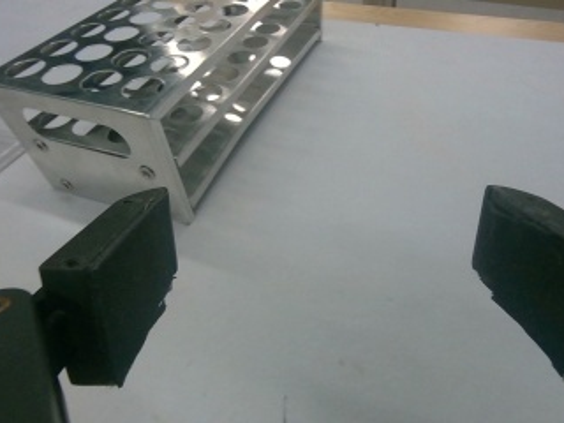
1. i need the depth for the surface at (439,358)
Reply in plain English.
The camera is 15.8 cm from the surface at (439,358).
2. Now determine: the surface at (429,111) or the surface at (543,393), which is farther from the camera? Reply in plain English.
The surface at (429,111) lies farther out.
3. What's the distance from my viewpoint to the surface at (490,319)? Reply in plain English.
It's roughly 16.8 cm from the lens.
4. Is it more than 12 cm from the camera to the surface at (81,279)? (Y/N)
N
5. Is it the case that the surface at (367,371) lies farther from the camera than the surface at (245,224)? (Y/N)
N
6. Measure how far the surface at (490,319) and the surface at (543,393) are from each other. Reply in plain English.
approx 3.3 cm
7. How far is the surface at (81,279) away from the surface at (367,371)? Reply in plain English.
approx 12.7 cm
